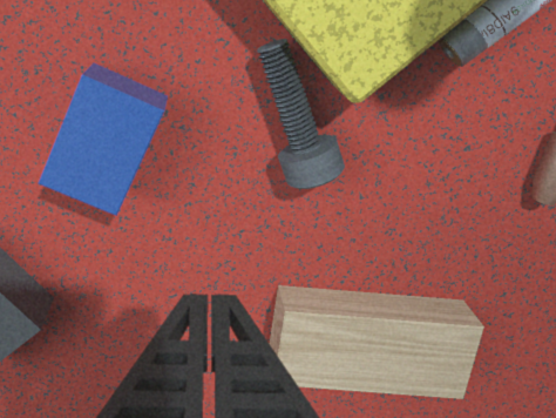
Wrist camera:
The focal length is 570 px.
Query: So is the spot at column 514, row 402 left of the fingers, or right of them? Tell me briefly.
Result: Looks like right.
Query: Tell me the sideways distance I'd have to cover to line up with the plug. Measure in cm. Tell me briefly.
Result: 13.2 cm to the right, roughly.
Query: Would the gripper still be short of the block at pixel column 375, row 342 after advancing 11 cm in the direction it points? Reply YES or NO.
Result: NO
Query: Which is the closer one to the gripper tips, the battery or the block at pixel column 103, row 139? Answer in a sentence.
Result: The block is the nearer one.
